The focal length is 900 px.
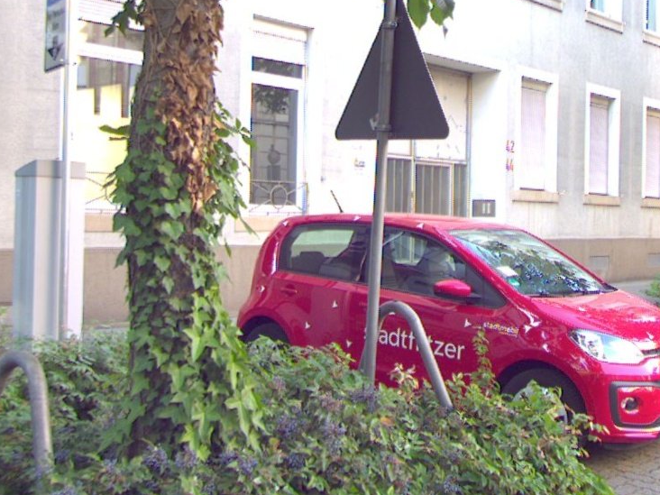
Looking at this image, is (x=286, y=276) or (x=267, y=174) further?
(x=267, y=174)

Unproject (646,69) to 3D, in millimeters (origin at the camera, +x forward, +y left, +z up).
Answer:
(18810, -6703, 3629)

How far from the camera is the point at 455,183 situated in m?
15.2

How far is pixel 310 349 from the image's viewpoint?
681 centimetres

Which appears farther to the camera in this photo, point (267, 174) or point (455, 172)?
point (455, 172)

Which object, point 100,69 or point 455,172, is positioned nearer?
point 455,172

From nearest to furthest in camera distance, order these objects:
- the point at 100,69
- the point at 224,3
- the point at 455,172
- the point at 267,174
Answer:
the point at 224,3, the point at 267,174, the point at 455,172, the point at 100,69

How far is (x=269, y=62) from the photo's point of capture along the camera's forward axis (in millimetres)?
13708

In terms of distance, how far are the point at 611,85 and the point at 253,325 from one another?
12694mm

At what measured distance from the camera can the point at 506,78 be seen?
15081mm

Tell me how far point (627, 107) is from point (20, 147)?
25.5m

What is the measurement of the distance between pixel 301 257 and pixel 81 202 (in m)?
29.6

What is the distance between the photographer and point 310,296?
681cm

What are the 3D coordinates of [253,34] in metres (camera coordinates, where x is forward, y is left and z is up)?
(11.26, 0.96, 2.60)

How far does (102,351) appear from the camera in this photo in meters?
8.18

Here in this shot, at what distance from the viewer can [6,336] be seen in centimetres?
608

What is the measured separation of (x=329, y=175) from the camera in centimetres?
1213

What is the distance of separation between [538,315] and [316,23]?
22.9 ft

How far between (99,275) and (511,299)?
17.6 ft

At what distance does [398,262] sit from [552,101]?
935 cm

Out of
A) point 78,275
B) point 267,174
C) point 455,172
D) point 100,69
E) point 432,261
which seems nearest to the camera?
point 432,261

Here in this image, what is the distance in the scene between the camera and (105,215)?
9.70 meters

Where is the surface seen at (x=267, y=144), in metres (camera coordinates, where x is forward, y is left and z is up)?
(3.61, 0.25, 0.40)
